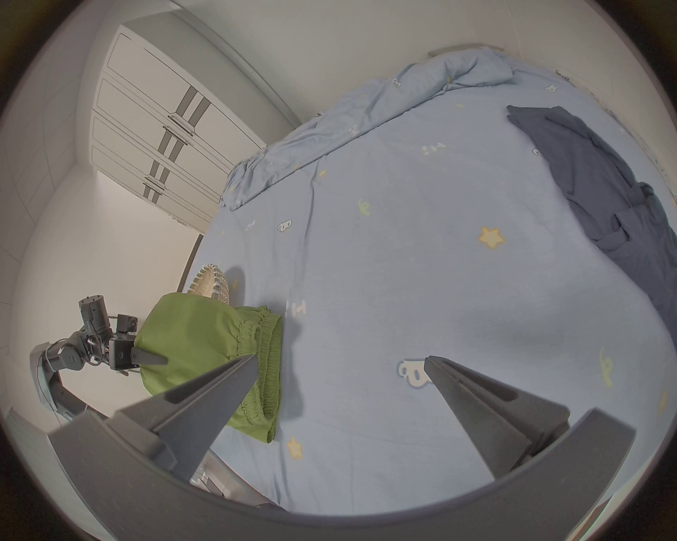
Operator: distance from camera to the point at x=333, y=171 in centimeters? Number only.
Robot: 47.0
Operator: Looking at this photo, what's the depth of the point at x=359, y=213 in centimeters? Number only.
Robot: 34.8
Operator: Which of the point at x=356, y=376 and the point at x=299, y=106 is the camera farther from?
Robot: point at x=299, y=106
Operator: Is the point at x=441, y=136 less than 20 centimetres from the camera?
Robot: no
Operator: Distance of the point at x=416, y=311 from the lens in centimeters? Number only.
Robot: 22.1
